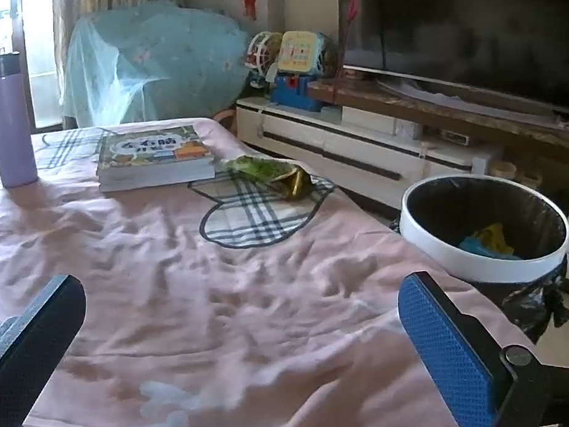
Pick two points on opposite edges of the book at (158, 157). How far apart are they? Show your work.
True span ≈ 15.6 cm
Opposite edges: (98, 163), (211, 152)
Span in pixels = √((211 − 98)² + (163 − 152)²) = 114 px
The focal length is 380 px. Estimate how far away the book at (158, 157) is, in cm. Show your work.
Distance from the camera = focal length × true span ÷ span in pixels = 380 × 15.6 ÷ 114 = 52.0 cm
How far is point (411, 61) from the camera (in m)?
1.31
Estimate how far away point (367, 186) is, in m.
1.35
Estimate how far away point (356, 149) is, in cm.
135.4
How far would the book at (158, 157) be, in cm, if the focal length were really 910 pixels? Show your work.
Distance from the camera = focal length × true span ÷ span in pixels = 910 × 15.6 ÷ 114 = 124.5 cm
